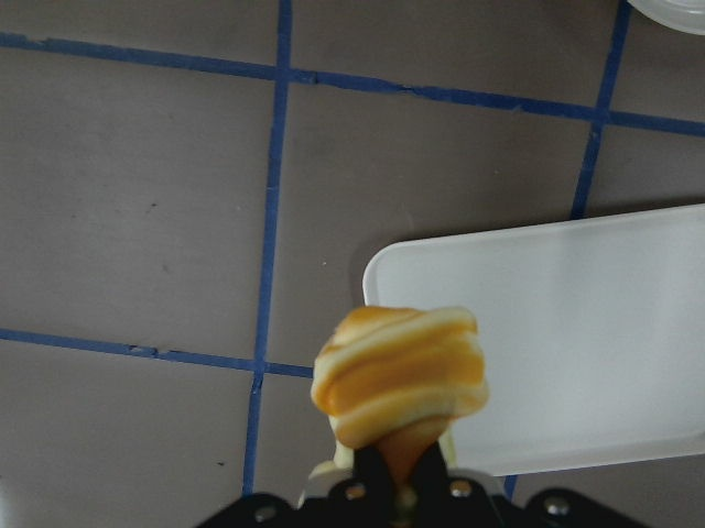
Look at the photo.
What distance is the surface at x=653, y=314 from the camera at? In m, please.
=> Approximately 0.416 metres.
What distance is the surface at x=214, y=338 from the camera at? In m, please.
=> Approximately 0.435 metres.
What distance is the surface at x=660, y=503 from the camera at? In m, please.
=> Approximately 0.467 metres.
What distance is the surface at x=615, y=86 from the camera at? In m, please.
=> Approximately 0.374 metres.
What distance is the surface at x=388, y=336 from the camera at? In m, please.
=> Approximately 0.146 metres.
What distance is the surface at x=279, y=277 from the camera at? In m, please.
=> Approximately 0.419 metres.
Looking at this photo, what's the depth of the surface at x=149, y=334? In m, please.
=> Approximately 0.436 metres.
